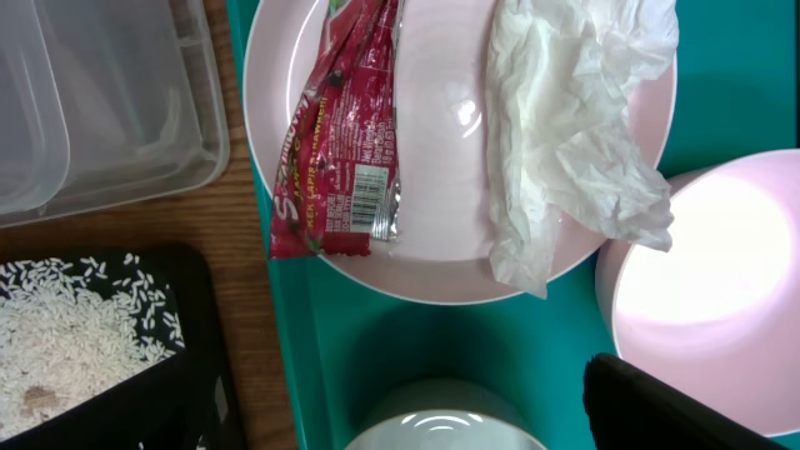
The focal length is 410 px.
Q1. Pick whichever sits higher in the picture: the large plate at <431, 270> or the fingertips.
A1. The large plate at <431, 270>

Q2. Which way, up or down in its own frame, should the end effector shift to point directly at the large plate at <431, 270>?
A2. Down

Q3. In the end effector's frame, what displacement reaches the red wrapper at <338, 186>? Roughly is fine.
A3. Left by 3 cm, then up by 1 cm, then forward by 11 cm

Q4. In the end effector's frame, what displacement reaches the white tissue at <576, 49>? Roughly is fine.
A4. Right by 7 cm, then up by 6 cm, then forward by 10 cm

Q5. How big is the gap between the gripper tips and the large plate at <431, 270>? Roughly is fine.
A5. 11 cm

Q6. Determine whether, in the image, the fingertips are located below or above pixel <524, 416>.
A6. Above

